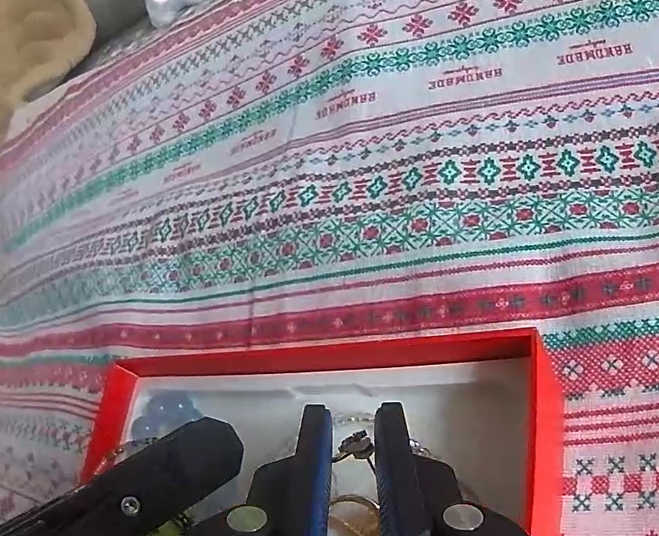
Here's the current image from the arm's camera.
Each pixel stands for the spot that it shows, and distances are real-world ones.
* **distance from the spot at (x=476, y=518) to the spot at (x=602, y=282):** 5 in
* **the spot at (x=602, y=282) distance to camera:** 6 in
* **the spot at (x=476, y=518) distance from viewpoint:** 3 in
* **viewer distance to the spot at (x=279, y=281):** 9 in
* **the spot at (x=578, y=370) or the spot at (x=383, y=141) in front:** the spot at (x=578, y=370)
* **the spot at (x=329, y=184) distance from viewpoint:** 10 in
